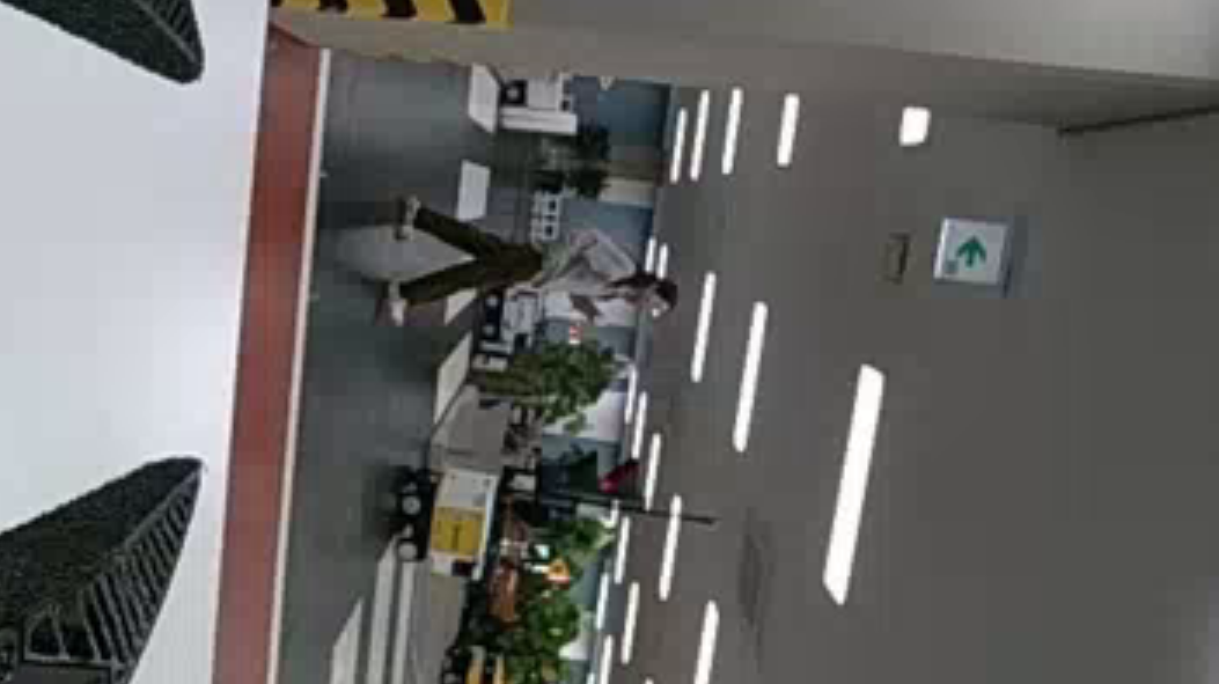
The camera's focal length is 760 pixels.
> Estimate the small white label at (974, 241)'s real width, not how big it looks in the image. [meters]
0.23 m.
